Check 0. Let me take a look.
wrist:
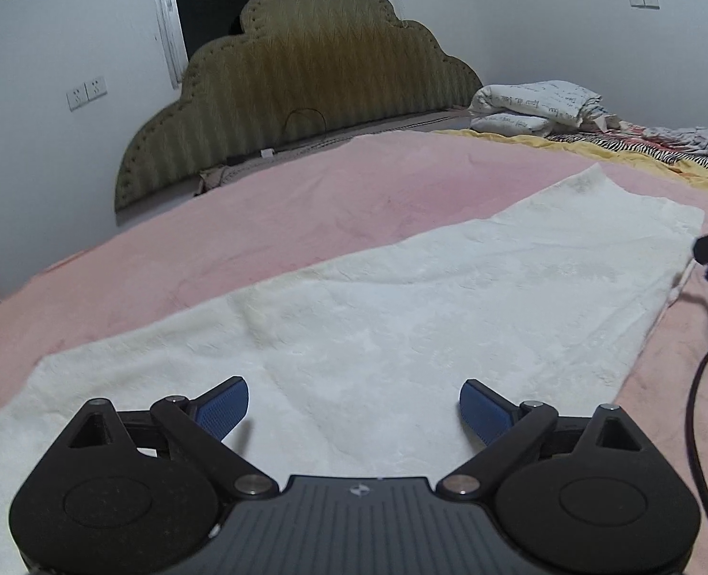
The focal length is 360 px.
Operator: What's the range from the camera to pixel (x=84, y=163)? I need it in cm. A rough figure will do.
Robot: 106
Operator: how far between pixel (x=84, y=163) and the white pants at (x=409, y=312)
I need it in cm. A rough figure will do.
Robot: 151
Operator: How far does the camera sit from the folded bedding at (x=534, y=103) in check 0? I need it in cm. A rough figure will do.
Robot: 78
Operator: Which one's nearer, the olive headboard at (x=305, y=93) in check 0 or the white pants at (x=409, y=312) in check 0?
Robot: white pants
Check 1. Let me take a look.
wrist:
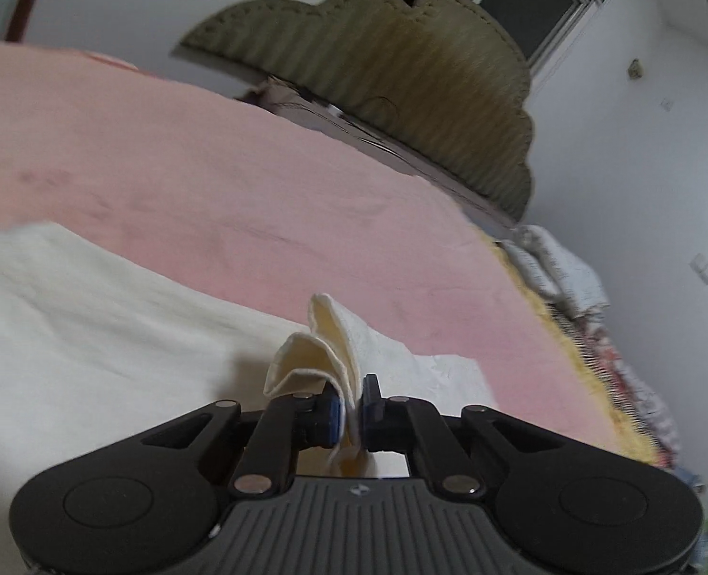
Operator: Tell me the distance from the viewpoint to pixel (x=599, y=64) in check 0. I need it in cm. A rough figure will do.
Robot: 119
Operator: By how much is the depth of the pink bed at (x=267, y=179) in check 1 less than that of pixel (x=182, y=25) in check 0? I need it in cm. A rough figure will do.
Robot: 69
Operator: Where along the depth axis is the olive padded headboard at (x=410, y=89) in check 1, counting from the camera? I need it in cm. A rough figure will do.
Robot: 134
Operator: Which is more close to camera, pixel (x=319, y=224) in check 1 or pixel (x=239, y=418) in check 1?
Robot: pixel (x=239, y=418) in check 1
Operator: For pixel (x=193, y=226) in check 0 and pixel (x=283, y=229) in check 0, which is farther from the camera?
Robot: pixel (x=193, y=226) in check 0
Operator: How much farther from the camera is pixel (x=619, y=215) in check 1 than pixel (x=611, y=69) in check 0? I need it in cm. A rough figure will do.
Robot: 44
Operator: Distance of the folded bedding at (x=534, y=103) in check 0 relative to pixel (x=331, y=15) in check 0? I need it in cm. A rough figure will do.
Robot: 110
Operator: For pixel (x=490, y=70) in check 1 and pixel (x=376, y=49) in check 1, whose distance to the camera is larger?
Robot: pixel (x=490, y=70) in check 1
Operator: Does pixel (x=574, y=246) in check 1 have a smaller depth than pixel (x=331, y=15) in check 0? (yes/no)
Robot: No.
